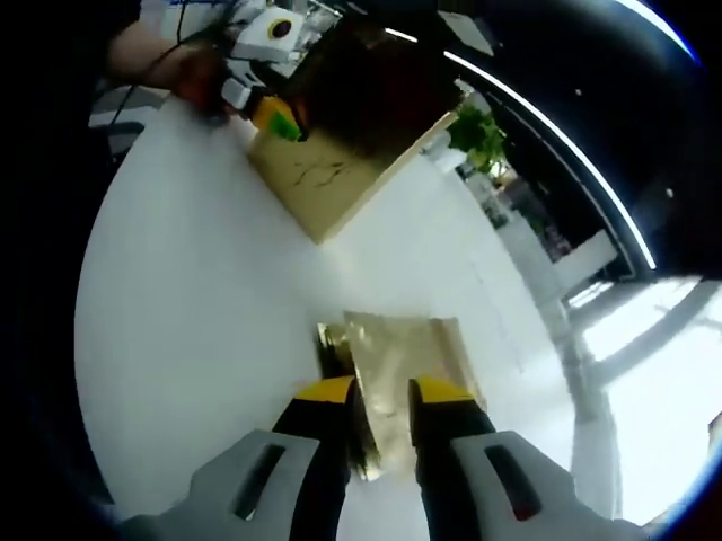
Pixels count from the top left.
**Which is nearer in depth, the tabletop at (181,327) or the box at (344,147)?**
The tabletop

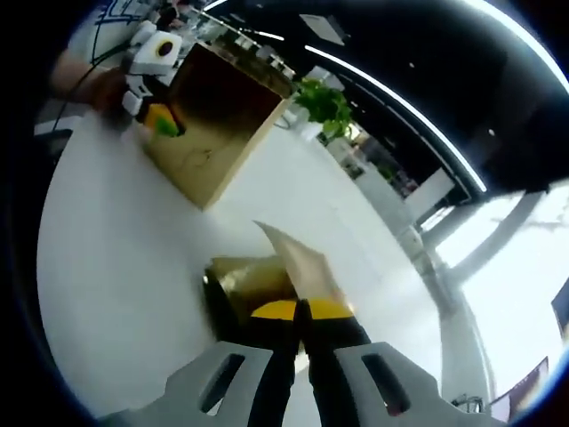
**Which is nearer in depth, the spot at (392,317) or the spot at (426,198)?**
The spot at (392,317)

